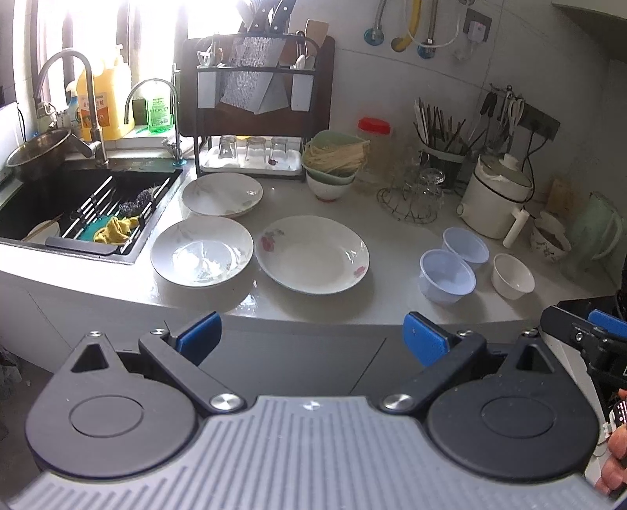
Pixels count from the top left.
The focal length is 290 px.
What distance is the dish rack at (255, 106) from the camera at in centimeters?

64.6 centimetres.

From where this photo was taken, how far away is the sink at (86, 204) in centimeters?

62.3 centimetres.

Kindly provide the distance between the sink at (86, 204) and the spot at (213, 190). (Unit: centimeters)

37.9 centimetres.

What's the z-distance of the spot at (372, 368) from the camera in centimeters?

61.3 centimetres.

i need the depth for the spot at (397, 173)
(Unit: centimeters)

73.1 centimetres.

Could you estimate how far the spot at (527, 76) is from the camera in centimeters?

67.5 centimetres.

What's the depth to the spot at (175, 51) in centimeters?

72.8 centimetres.

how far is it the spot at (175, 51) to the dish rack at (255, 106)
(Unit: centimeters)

43.8 centimetres.

